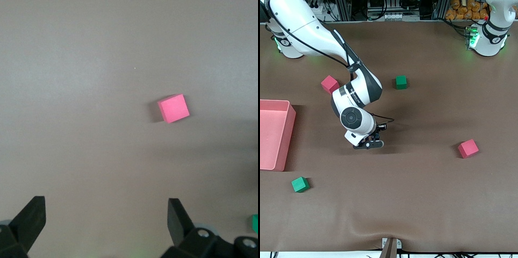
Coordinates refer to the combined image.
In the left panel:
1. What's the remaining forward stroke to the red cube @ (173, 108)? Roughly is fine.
about 15 inches
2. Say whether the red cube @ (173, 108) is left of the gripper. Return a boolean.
false
